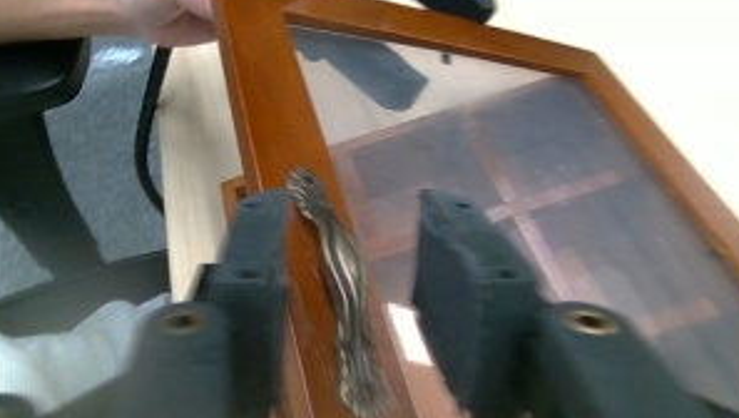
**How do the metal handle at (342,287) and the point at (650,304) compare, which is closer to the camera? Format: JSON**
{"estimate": "metal handle at (342,287)"}

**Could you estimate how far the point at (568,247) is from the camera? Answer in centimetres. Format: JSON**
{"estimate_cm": 20.5}

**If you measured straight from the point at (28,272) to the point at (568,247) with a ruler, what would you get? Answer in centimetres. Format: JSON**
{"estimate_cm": 135.2}

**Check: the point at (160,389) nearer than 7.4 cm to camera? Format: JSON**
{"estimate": true}

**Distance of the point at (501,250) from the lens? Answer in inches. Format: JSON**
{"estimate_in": 3.5}

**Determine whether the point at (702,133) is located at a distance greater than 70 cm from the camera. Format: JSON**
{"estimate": false}

